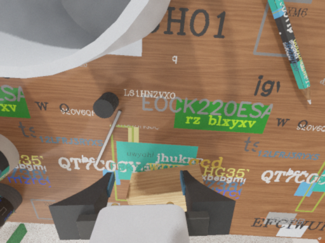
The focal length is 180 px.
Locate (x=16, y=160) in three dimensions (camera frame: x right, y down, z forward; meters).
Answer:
(-0.163, 0.044, 0.203)

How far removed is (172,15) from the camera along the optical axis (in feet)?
0.460

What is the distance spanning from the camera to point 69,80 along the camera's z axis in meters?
0.165

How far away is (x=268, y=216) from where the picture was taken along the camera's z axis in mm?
246

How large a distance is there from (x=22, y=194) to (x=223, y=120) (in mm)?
266

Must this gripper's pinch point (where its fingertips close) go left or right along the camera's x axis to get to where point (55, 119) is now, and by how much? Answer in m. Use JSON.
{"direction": "left", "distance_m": 0.094}

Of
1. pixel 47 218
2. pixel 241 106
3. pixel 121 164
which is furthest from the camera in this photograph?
pixel 47 218

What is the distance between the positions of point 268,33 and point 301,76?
46 millimetres

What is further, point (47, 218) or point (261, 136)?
point (47, 218)

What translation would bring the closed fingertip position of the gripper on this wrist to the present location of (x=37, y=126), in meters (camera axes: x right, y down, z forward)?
(-0.115, -0.044, 0.018)

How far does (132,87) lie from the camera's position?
6.58 inches

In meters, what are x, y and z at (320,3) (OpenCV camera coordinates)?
(0.118, -0.088, 0.135)

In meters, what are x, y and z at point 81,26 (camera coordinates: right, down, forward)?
(-0.063, -0.074, 0.141)

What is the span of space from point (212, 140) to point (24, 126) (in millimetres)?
197

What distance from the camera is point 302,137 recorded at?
0.189 metres

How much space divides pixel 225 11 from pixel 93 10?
0.099m

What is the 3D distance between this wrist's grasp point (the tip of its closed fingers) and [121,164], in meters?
0.051

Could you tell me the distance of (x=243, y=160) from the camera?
203 millimetres

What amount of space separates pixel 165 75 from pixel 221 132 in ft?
0.270

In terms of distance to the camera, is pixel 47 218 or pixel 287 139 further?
pixel 47 218

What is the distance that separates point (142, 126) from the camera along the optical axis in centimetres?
18.6

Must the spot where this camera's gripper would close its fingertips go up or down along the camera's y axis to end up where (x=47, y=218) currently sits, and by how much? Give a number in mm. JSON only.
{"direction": "down", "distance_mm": 86}

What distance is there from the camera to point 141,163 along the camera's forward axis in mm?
208

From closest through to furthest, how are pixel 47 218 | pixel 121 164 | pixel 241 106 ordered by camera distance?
pixel 241 106 < pixel 121 164 < pixel 47 218

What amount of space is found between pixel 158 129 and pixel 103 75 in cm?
7.3

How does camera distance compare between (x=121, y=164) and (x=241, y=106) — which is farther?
(x=121, y=164)

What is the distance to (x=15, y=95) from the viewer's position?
172 millimetres
